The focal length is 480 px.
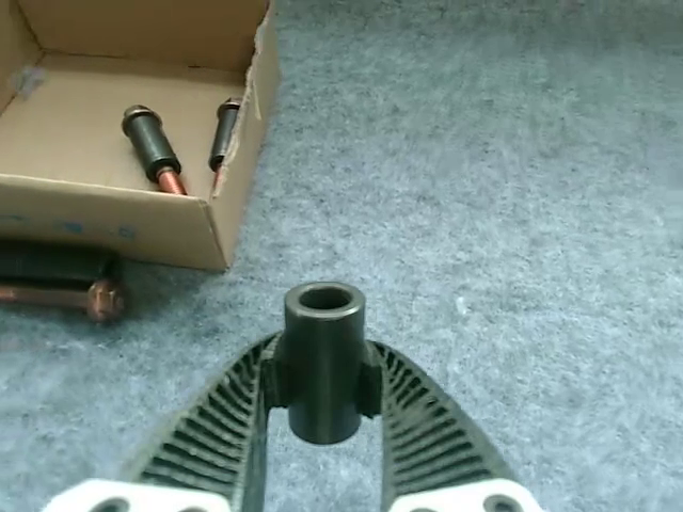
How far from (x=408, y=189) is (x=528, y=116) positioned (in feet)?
0.319

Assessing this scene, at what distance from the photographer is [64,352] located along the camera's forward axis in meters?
0.202

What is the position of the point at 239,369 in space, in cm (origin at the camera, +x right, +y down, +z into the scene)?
(-2.4, 2.4, 10.3)

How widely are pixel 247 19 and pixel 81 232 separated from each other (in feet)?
0.500

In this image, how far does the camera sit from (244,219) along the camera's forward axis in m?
0.244

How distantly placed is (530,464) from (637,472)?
0.041 metres

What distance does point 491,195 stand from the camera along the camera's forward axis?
0.842 ft

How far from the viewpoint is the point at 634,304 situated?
224 mm

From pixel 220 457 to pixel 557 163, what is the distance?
0.250 meters

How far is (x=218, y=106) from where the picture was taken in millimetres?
286

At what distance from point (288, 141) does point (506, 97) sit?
139mm

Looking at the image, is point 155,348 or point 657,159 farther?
point 657,159

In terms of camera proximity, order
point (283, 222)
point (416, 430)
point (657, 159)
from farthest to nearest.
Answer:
point (657, 159) → point (283, 222) → point (416, 430)

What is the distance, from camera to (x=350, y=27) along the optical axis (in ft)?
1.105

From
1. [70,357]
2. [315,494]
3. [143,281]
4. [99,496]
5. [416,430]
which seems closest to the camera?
[99,496]

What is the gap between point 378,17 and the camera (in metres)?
0.344

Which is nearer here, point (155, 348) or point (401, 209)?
point (155, 348)

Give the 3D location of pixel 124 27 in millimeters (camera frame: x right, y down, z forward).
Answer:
(-136, -135, 285)

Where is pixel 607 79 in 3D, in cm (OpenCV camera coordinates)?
(16.5, -11.5, 31.4)

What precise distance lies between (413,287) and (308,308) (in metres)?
0.123

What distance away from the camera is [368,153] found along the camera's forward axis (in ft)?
0.888

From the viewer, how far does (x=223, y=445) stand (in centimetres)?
8.3

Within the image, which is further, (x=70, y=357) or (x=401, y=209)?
(x=401, y=209)
